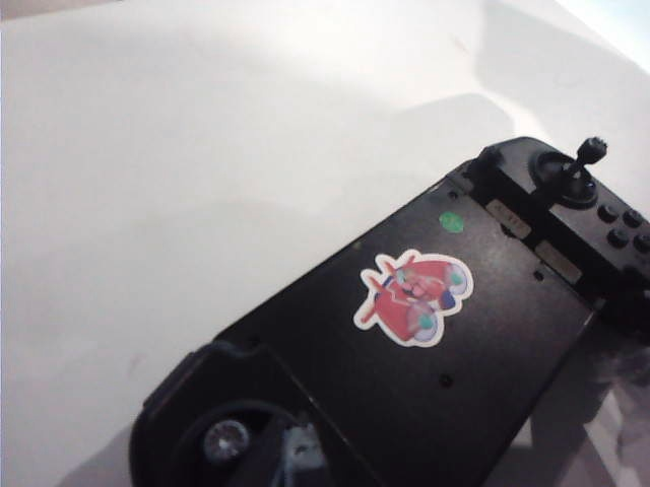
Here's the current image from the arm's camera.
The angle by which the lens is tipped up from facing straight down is 36°.
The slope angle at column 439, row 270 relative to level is 2°.
